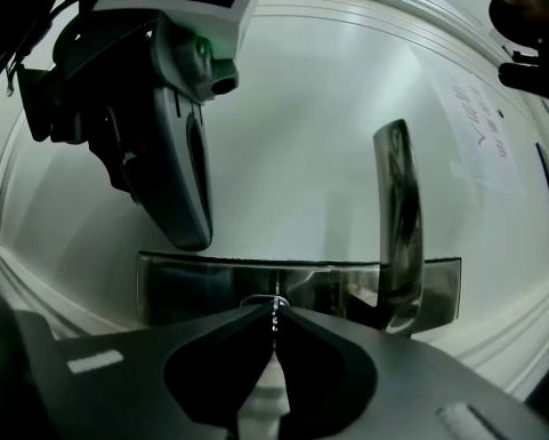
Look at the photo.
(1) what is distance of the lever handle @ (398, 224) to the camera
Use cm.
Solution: 7.8 cm from the camera.
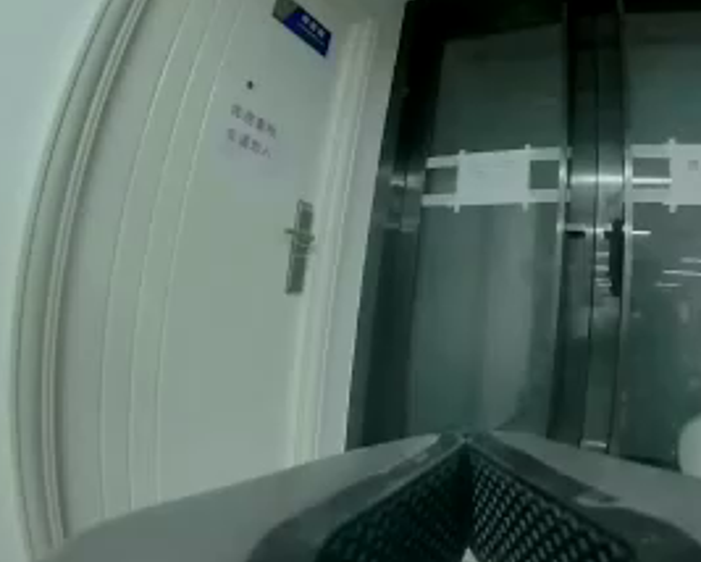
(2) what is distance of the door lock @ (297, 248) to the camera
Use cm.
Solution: 152.9 cm from the camera.
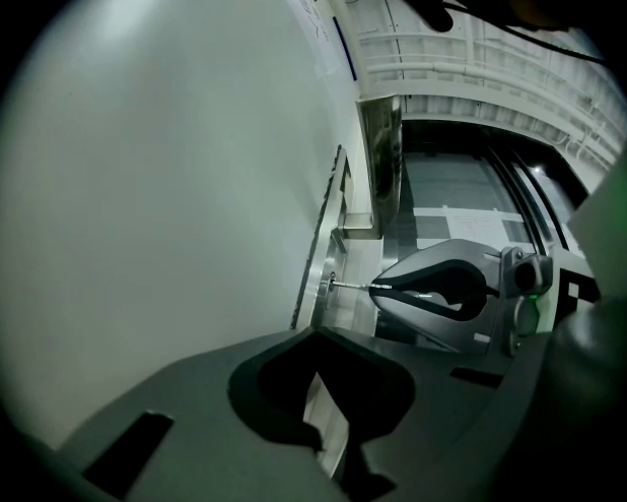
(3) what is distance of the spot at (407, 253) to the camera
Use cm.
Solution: 61.2 cm from the camera.
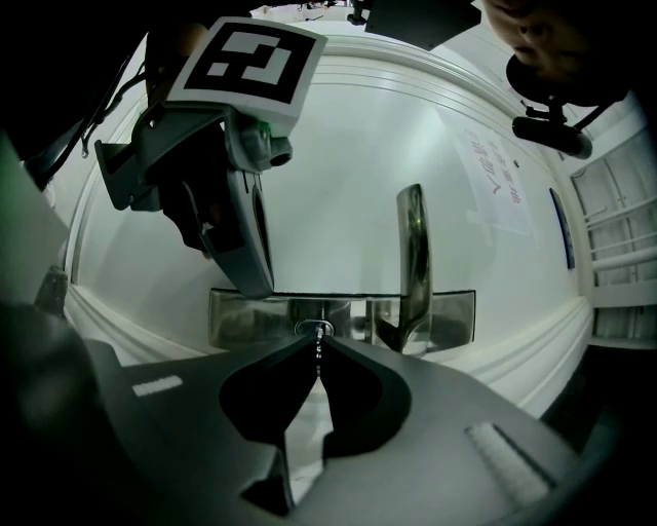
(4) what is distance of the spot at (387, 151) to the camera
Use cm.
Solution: 19.4 cm from the camera.
